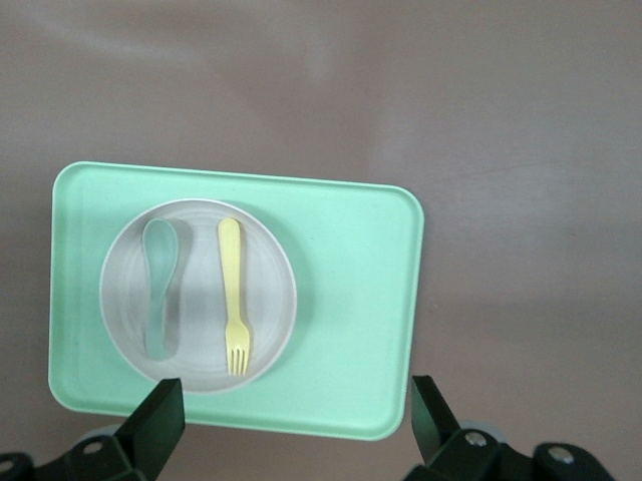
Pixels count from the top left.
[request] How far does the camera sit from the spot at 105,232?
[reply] 40.5 centimetres
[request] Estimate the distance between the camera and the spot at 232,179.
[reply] 39.8 centimetres
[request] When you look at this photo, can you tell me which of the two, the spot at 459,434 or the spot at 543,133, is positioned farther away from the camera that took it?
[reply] the spot at 543,133
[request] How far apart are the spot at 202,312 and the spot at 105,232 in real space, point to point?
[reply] 13.1 centimetres
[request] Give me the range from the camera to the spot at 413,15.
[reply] 38.2 centimetres
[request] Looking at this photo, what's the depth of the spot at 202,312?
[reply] 40.7 centimetres
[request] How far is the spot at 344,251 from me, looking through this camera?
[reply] 40.0 centimetres
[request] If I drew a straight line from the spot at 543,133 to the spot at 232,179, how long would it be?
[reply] 31.7 centimetres
